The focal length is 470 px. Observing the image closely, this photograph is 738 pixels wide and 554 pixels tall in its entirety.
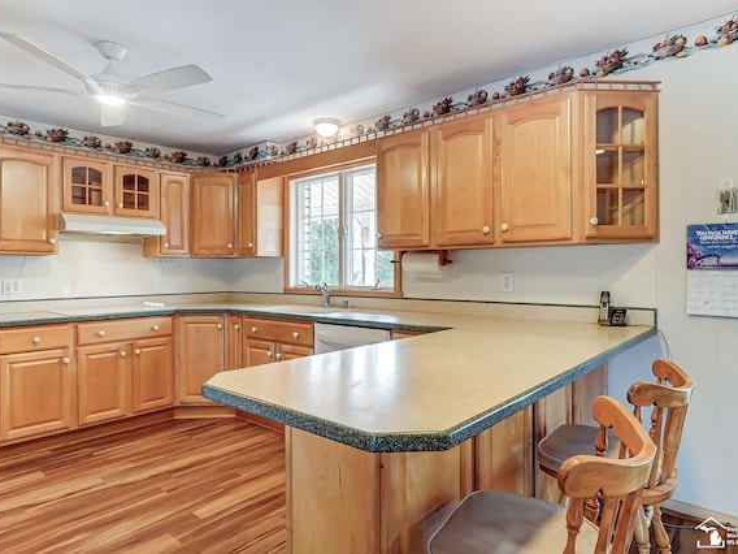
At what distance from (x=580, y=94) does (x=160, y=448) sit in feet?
10.9

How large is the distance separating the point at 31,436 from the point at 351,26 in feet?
10.5

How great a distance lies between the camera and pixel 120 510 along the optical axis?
7.62 feet

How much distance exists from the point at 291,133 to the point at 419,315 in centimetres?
205

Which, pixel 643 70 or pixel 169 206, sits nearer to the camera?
pixel 643 70

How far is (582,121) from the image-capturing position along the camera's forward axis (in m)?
2.34

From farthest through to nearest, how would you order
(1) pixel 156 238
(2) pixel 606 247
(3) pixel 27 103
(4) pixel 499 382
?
(1) pixel 156 238 → (3) pixel 27 103 → (2) pixel 606 247 → (4) pixel 499 382

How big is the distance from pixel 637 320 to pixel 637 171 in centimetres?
77

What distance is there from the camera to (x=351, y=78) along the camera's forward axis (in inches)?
115

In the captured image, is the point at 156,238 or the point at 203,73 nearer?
the point at 203,73

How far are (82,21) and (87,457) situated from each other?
8.42 feet

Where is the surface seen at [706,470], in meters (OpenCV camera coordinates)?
(1.64, 0.94, 2.32)

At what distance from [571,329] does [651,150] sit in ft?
3.26

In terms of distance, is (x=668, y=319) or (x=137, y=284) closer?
(x=668, y=319)

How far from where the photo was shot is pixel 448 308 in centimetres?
322

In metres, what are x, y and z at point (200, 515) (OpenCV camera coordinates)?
(-0.83, 1.17, 2.29)

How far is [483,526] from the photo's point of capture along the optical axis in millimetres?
1151

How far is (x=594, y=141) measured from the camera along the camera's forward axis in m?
2.34

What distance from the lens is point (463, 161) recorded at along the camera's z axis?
277 cm

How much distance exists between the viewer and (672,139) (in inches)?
93.6

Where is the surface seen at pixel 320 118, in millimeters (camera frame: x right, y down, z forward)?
(-371, -1195, 3551)

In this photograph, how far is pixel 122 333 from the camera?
347cm

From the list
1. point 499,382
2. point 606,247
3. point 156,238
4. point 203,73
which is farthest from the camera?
point 156,238
